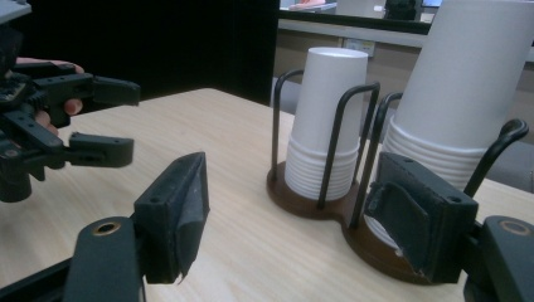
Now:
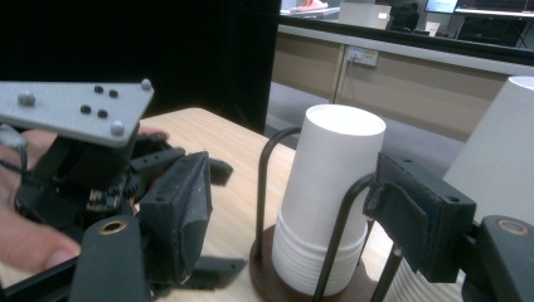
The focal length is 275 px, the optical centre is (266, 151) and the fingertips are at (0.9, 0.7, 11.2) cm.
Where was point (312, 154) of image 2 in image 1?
[315, 75]
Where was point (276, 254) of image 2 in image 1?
[288, 170]
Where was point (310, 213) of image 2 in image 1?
[314, 123]
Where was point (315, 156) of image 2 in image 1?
[316, 78]
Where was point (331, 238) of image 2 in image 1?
[330, 142]
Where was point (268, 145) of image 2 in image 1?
[279, 79]
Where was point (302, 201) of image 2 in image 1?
[308, 117]
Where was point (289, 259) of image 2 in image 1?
[297, 170]
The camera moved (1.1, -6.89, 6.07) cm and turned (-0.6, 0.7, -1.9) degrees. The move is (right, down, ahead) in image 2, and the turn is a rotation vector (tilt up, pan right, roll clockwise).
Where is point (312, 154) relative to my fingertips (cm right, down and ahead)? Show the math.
In image 1: (315, 75)
Lens distortion: small
Corrected for the turn = (315, 75) rotated by (0.6, -0.7, 1.9) degrees = (314, 74)
Parallax in y = 74 - 154 = -80 px
Pixels from centre = 74 - 151 = -77 px
Depth = (focal length * move down - pixels from centre * move ahead) / parallax = (275 * (-6.89) - (-77) * 6.07) / (-80) = (-1894.75 - (-467.39)) / (-80) = -1427.36 / (-80) = 17.8 cm
Right of the camera = (x - centre x) * depth / focal length = (312 - 266) * 17.8 / 275 = 3.0 cm
Down from the camera = (y - centre y) * depth / focal length = (154 - 151) * 17.8 / 275 = 0.2 cm
Offset = (right, down, depth) - fingertips = (3.0, 0.2, 17.8) - (0.9, 0.7, 11.2) = (2.1, -0.5, 6.6) cm
If I closed now, would that point be between the fingertips? no
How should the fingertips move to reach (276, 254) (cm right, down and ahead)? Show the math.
In image 1: (288, 170)
Lens distortion: small
Corrected for the turn = (288, 170) rotated by (0.6, -0.7, 1.9) degrees = (284, 168)
Parallax in y = 168 - 254 = -86 px
Pixels from centre = 168 - 151 = 17 px
Depth = (focal length * move down - pixels from centre * move ahead) / parallax = (275 * (-6.89) - 17 * 6.07) / (-86) = (-1894.75 - 103.19) / (-86) = -1997.94 / (-86) = 23.2 cm
Right of the camera ≈ 0.8 cm
Down from the camera ≈ 8.8 cm
Offset = (right, down, depth) - fingertips = (0.8, 8.8, 23.2) - (0.9, 0.7, 11.2) = (-0.1, 8.1, 12.0) cm
If I closed now, would that point be between the fingertips? no
